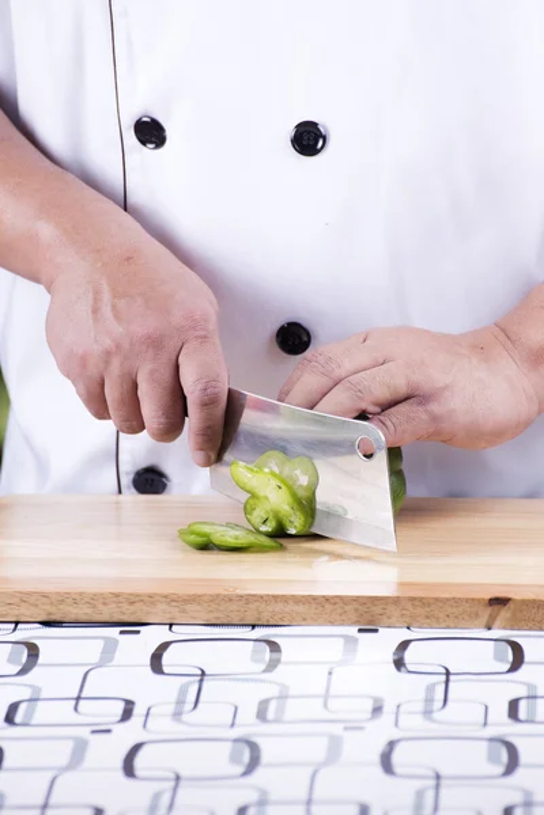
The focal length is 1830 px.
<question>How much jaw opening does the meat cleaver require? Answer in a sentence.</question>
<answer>I'd estimate 0.3 feet.</answer>
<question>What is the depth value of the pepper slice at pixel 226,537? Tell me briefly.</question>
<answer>4.1 feet, roughly.</answer>
